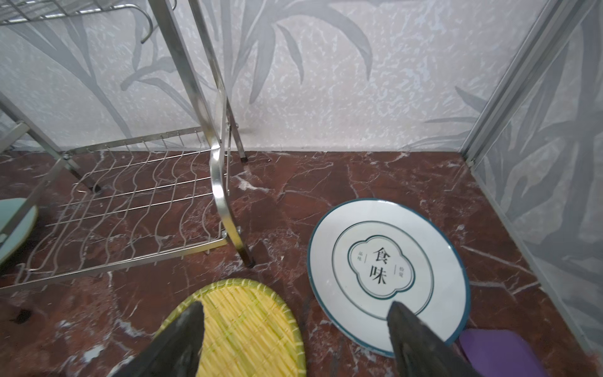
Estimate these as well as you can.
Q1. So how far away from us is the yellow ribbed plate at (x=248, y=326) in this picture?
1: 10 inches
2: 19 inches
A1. 1

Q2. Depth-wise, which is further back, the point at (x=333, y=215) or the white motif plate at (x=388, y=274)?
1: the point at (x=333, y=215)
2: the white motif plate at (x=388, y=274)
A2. 1

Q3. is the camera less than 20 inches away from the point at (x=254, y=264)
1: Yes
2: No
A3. 1

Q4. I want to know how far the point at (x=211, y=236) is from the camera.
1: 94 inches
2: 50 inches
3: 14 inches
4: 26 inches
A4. 3

